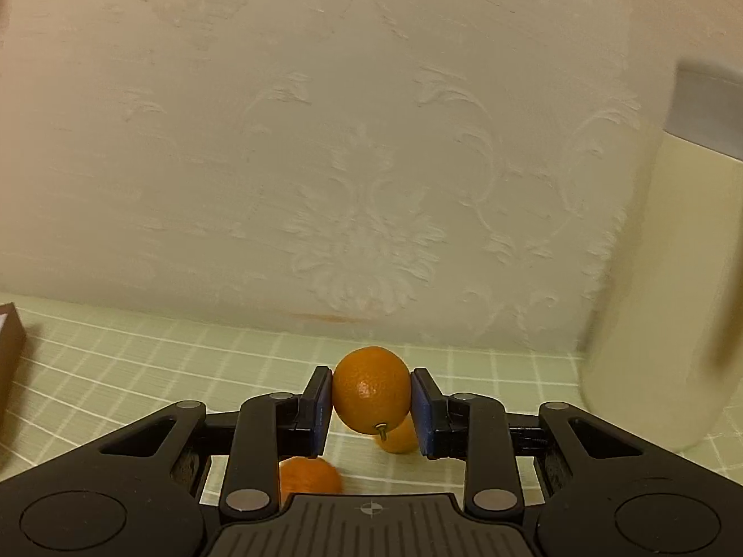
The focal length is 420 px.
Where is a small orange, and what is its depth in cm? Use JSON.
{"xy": [370, 384], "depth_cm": 13.0}
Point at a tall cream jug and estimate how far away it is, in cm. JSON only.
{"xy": [706, 270], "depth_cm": 18.4}
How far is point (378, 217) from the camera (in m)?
0.347
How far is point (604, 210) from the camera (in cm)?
31.2
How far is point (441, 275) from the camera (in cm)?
36.3
